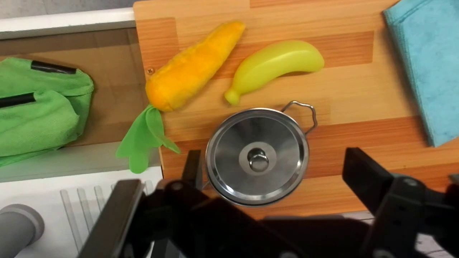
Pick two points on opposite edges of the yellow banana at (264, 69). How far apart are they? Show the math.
Actual span ≈ 8.3 cm
Edges: (231, 83), (316, 48)
Apparent span = √((316 - 231)² + (83 - 48)²) = 92 px
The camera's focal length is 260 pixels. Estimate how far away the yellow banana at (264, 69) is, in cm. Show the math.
Depth = focal length · actual span / apparent span = 260 · 8.3 / 92 = 23.5 cm
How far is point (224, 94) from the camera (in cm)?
25.5
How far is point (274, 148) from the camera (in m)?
0.254
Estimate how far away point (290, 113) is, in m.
0.274
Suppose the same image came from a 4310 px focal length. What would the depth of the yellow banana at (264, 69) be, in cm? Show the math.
Depth = focal length · actual span / apparent span = 4310 · 8.3 / 92 = 388.8 cm
